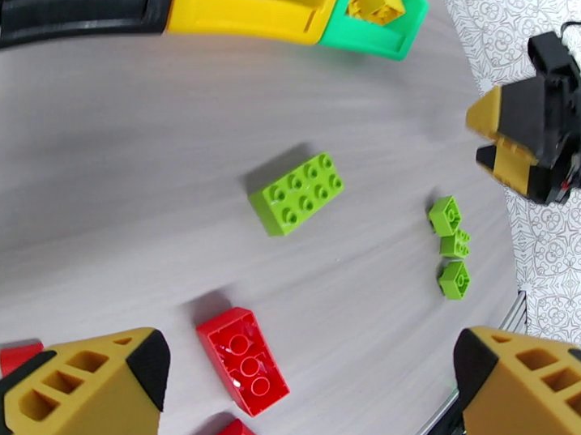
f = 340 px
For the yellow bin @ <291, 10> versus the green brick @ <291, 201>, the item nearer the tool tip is the green brick.
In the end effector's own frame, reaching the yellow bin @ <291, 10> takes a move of 0.7 cm to the left, 9.9 cm up and 18.7 cm forward.
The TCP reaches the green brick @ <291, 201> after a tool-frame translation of 0.7 cm to the left, 2.1 cm down and 13.5 cm forward.
